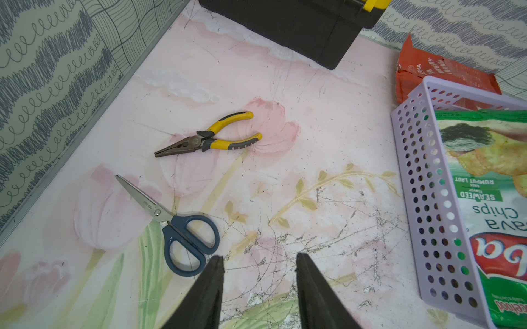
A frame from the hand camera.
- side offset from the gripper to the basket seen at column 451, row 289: Right by 232mm.
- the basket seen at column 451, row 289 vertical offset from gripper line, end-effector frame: Down by 146mm.
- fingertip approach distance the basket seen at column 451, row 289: 72mm.
